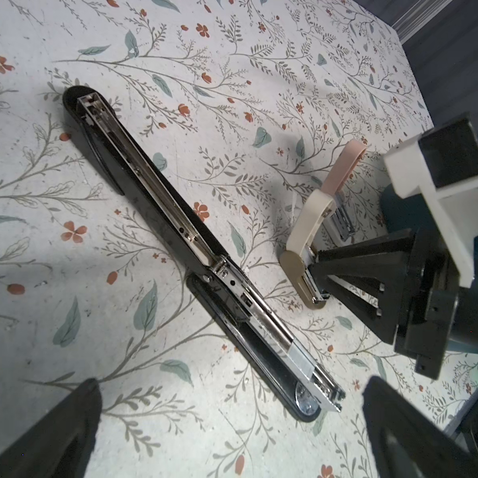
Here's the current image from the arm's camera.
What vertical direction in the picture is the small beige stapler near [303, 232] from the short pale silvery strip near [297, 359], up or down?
Up
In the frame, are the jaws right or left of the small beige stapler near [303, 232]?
Left
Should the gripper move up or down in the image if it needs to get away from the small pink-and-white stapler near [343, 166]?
Down
